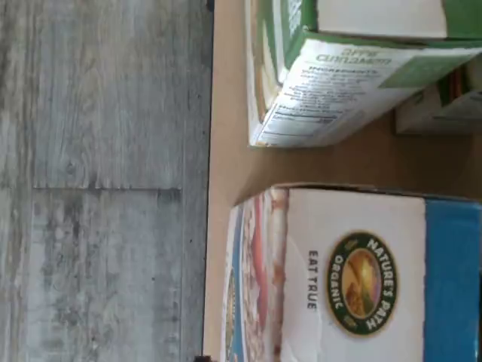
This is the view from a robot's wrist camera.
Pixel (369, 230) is 8.1 inches above the shelf.
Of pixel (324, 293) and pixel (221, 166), pixel (221, 166) is lower.
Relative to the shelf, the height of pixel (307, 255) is 8.1 inches.
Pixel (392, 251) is 8.1 inches above the shelf.
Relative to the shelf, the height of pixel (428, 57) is 7.5 inches.
